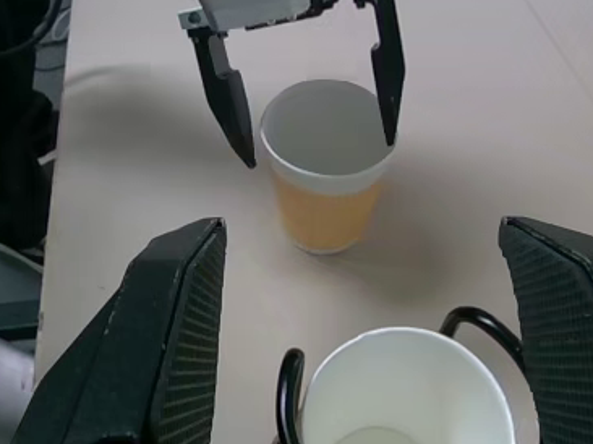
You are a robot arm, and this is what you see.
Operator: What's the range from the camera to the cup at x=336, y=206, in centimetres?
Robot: From the lens, the cup at x=336, y=206 is about 34.2 cm away.
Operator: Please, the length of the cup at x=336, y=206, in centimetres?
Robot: The longest visible dimension of the cup at x=336, y=206 is 10.0 cm.
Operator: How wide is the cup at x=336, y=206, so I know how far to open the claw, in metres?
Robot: Edge to edge, the cup at x=336, y=206 spans 0.063 m.
